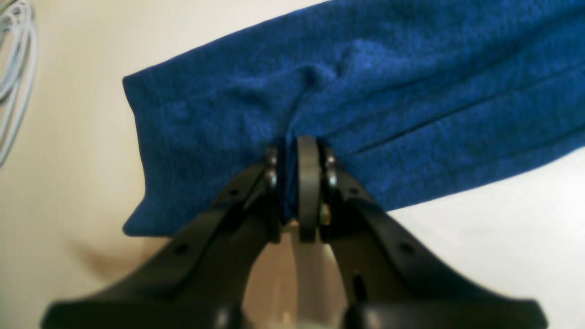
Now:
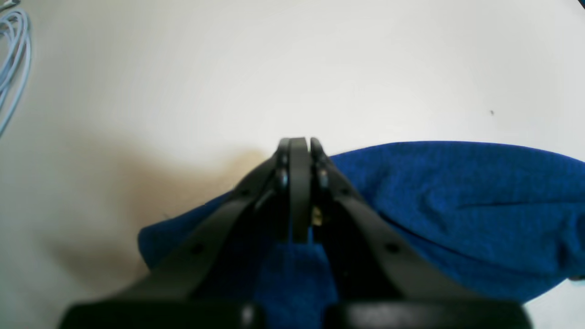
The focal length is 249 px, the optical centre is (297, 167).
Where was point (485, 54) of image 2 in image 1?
out of view
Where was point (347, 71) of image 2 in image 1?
out of view
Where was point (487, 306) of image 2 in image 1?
on the gripper
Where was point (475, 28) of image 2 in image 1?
out of view
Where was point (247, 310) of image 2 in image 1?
on the gripper
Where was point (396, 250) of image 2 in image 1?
on the gripper
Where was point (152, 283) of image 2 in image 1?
on the gripper
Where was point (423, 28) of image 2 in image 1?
out of view
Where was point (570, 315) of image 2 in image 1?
out of view
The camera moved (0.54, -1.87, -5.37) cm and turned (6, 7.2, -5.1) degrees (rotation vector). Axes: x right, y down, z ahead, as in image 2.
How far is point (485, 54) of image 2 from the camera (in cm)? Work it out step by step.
Same point in image 1: out of view, so can't triangulate
Depth ≈ 15.3 cm
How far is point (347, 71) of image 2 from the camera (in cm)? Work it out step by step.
Same point in image 1: out of view, so can't triangulate
Depth ≈ 16.6 cm
